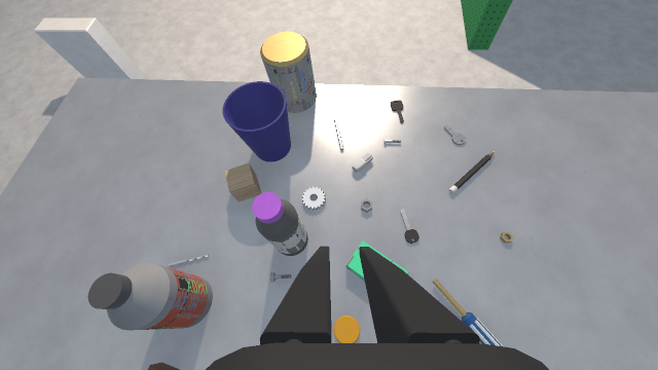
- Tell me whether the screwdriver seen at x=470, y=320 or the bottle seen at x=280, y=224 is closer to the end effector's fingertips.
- the bottle
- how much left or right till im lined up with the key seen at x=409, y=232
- 10.4 cm right
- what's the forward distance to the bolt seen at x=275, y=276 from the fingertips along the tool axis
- 19.6 cm
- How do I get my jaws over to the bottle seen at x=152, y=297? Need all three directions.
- 18.1 cm left, 8.5 cm down, 9.9 cm forward
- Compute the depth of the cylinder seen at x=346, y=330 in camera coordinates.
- 32.1 cm
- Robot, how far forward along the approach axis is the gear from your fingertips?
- 25.0 cm
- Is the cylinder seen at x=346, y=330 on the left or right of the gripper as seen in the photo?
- right
